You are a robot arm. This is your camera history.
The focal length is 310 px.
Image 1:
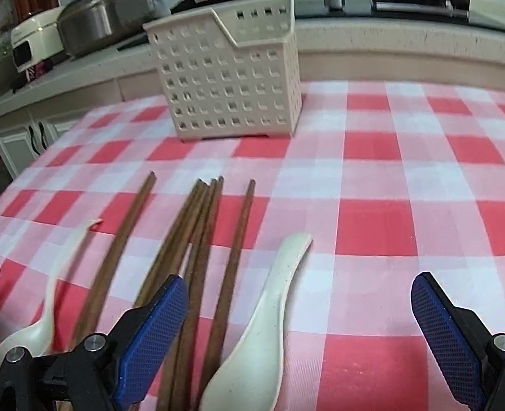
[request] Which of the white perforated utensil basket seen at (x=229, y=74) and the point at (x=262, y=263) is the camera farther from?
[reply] The white perforated utensil basket seen at (x=229, y=74) is deeper.
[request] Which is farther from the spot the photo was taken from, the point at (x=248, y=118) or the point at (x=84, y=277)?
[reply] The farther one is the point at (x=248, y=118).
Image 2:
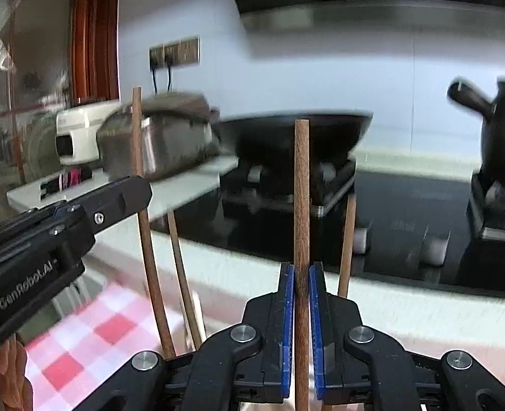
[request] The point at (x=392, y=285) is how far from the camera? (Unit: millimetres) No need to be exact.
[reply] 316 mm from the camera.
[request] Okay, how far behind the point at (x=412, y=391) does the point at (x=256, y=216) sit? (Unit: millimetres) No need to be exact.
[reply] 468 mm more distance.
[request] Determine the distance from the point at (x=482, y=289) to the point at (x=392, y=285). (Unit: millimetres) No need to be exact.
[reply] Roughly 107 mm.
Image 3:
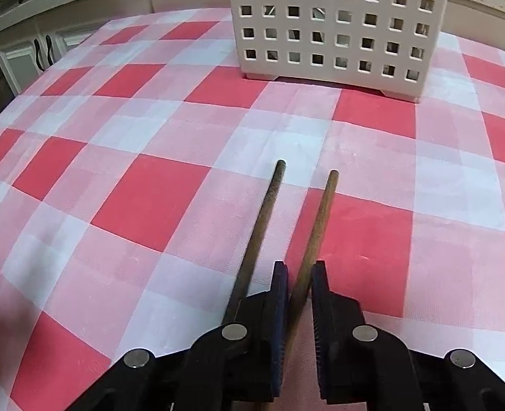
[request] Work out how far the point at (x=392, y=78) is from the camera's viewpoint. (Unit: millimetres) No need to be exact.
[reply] The depth is 187 mm.
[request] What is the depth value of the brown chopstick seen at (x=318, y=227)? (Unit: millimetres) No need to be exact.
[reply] Close to 143 mm.
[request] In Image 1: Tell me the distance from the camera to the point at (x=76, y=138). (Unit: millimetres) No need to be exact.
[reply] 481 mm or so.
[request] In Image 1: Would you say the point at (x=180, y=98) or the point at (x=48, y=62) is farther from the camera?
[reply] The point at (x=48, y=62), by depth.
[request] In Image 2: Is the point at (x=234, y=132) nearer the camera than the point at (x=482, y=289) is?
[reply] no
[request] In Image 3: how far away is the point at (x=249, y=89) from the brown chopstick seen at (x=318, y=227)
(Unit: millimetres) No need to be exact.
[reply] About 130 mm apart.
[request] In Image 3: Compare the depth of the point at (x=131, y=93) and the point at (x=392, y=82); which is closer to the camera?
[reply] The point at (x=392, y=82) is in front.
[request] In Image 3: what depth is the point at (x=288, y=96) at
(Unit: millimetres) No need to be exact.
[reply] I'd estimate 212 mm.
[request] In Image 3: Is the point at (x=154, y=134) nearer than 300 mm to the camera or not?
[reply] yes
